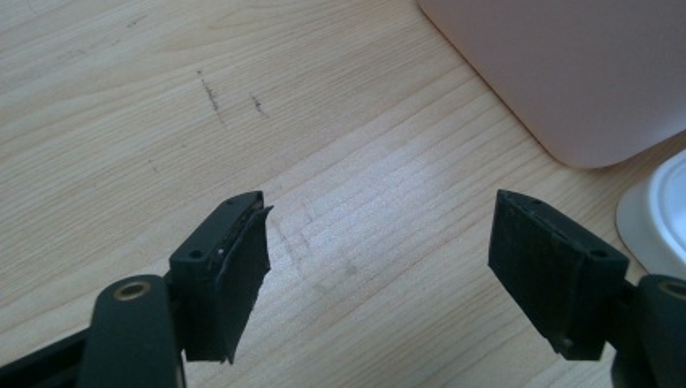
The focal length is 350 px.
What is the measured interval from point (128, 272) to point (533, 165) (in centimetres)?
20.5

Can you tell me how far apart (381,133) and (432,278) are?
0.077 metres

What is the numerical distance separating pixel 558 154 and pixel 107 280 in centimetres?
22.6

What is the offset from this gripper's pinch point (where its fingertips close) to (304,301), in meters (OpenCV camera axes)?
(-0.027, 0.041, 0.046)

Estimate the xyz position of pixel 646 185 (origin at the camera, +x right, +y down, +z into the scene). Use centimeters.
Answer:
(12.7, -0.4, 14.6)

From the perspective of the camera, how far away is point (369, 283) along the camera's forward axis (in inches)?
6.35

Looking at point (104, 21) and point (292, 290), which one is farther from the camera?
point (104, 21)

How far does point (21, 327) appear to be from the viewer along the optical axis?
0.160 meters

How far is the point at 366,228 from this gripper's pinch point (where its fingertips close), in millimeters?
56

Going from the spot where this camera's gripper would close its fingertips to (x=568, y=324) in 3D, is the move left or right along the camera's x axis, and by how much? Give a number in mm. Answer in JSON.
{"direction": "right", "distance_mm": 37}

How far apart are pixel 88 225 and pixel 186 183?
0.171 feet

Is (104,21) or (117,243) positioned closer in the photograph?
(117,243)

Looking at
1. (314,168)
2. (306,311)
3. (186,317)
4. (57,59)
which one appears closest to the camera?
(186,317)

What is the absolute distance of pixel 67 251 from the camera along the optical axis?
170 millimetres

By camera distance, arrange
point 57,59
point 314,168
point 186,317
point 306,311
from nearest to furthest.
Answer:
point 186,317 → point 306,311 → point 314,168 → point 57,59

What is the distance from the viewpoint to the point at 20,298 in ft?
0.539

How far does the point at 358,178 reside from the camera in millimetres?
177

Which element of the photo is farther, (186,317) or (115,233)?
(115,233)

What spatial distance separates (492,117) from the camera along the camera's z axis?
18.5 cm

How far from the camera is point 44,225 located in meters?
0.175

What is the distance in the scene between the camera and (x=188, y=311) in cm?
6.9

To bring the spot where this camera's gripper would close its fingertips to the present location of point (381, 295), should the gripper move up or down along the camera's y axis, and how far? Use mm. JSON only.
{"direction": "down", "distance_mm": 38}

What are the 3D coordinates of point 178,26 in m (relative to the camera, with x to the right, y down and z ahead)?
(-0.099, -0.101, 0.209)

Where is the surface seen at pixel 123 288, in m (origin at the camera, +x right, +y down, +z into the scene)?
(-0.042, 0.018, 0.067)

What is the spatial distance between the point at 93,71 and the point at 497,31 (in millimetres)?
221

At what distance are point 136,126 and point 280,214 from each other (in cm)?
9.6

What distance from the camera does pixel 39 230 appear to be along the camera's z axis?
0.174 m
